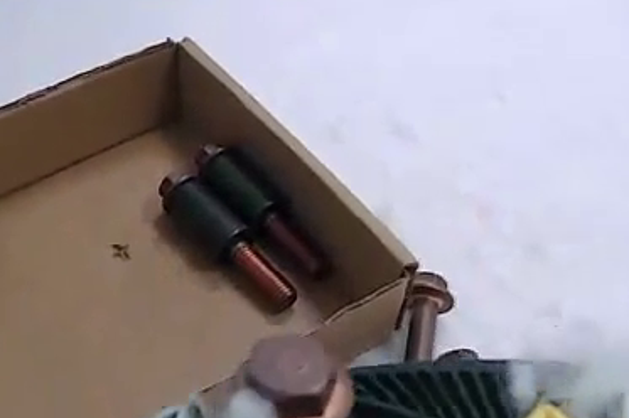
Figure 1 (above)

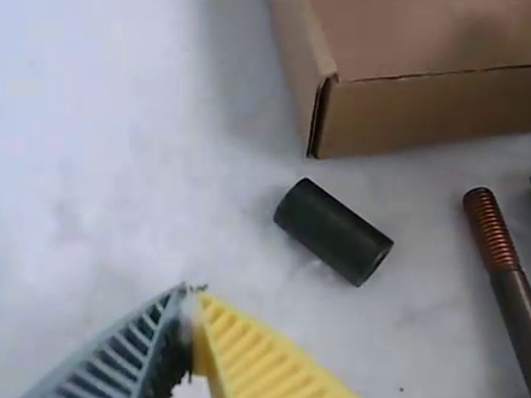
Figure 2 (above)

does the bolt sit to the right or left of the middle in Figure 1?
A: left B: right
A
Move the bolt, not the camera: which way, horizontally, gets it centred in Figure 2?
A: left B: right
A
